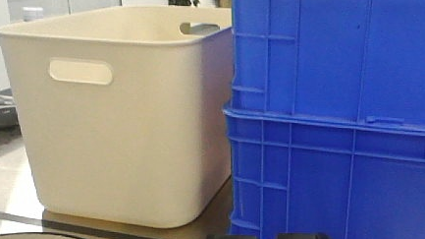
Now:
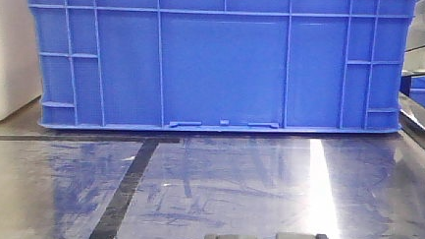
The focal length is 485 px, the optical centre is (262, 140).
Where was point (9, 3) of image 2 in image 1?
[210, 116]
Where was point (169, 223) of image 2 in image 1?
out of view
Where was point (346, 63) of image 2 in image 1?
out of view
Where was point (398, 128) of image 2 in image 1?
out of view
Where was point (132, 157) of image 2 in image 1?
out of view
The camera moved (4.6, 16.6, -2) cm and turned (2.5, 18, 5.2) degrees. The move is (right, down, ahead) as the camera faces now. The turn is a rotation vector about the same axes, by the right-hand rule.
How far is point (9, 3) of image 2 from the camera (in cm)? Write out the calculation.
In image 1: (210, 116)
Lens distortion: small
With the camera's turn undone = (210, 116) rotated by (-2.5, -18, -5.2) degrees = (44, 149)
Disparity in y = 149 − 3 = 146 px
Pixels from centre = 149 − 140 = 9 px
Depth = (focal length × move down − pixels from centre × move ahead) ÷ disparity = (485 × 16.6 − 9 × (-2)) ÷ 146 = (8051 − (-18)) ÷ 146 = 8069 ÷ 146 = 55.3 cm
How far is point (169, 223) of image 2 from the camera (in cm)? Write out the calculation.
In image 1: out of view, so can't triangulate
Estimated depth ≈ 35.2 cm
